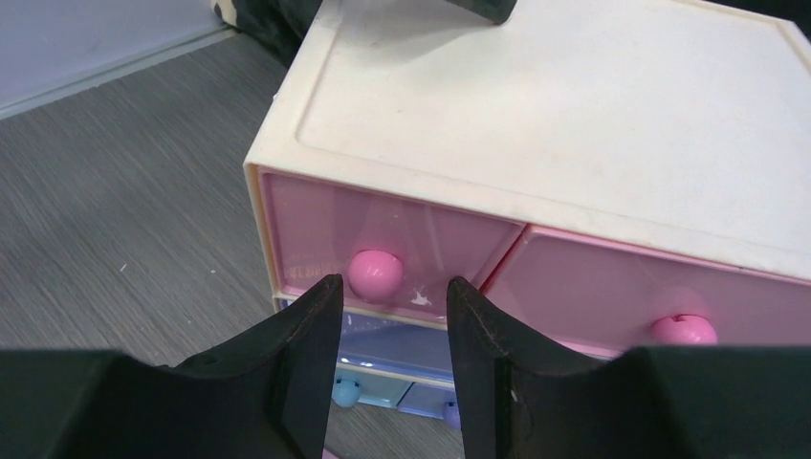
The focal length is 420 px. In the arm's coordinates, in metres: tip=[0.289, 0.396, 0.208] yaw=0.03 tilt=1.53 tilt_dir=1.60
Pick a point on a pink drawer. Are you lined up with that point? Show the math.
Pink drawer: at (589, 289)
Going straight down, the gripper lands at: (392, 284)
Gap right in the image ≈ 0.061 m
Gap up in the image ≈ -0.010 m
Image right, in the arm's axes = (cos(yaw), sin(yaw)) = (cos(0.03), sin(0.03)) = (1.000, 0.030)
Image up, in the arm's axes = (-sin(yaw), cos(yaw)) = (-0.030, 1.000)
Move = gap right × image right + gap up × image up = 0.061 × (1.000, 0.030) + (-0.010) × (-0.030, 1.000) = (0.061, -0.008) m
Goal = tip + move = (0.289, 0.396) + (0.061, -0.008) = (0.350, 0.388) m
Distance to move = √(0.061² + (-0.008)²) = 0.062 m
Lined up (within 0.02 m)? 0.062 ≥ 0.02, so no
